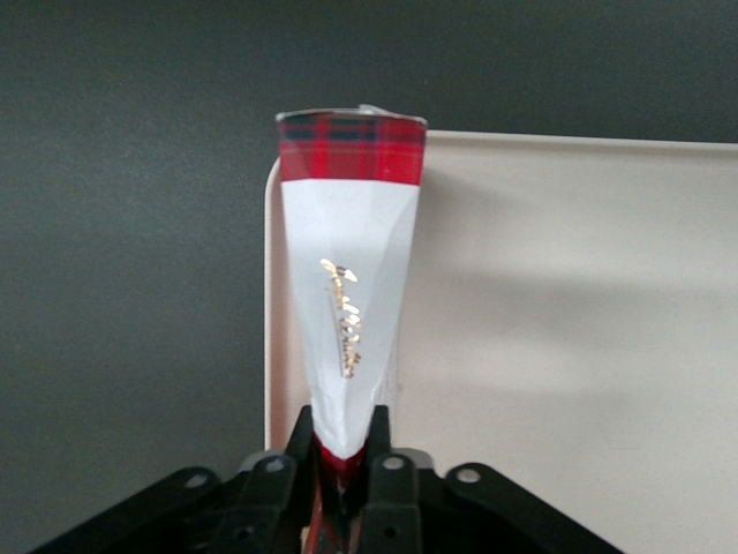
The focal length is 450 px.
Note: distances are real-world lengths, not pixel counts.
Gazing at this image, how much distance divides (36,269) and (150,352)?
7.1cm

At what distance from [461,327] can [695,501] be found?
16.2 centimetres

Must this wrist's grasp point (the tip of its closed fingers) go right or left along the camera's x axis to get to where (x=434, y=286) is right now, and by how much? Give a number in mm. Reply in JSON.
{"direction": "right", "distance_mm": 43}

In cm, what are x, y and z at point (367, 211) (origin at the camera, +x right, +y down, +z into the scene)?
(-0.1, -1.9, 11.7)

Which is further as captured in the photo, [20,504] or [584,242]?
[20,504]

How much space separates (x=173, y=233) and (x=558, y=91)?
202 millimetres

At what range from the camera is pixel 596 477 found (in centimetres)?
24.1

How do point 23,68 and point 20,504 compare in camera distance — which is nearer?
point 23,68

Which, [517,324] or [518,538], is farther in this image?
[517,324]

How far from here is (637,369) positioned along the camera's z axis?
0.764 ft

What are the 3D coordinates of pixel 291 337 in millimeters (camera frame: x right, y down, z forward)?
(-42, 28, 231)

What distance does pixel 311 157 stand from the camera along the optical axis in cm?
11.8

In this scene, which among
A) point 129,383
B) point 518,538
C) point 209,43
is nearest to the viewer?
point 518,538

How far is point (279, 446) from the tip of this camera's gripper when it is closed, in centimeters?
8.8

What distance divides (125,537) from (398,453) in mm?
67

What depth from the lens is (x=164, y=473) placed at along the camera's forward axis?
242mm

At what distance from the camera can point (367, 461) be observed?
0.405 feet

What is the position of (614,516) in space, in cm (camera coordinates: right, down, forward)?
(13.3, 12.8, 24.4)

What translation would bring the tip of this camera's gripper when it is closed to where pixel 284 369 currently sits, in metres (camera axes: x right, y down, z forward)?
(-0.034, -0.007, 0.070)

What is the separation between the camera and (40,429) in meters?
0.239

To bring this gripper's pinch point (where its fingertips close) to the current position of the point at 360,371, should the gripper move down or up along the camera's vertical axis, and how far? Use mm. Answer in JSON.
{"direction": "up", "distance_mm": 29}

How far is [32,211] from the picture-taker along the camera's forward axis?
22.3 cm

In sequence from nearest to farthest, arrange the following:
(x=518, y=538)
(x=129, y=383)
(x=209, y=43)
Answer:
(x=518, y=538) < (x=209, y=43) < (x=129, y=383)

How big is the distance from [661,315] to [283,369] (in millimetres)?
198

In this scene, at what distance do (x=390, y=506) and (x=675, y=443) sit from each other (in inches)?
8.63

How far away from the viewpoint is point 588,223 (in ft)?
0.730

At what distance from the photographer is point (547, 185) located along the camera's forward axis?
220mm
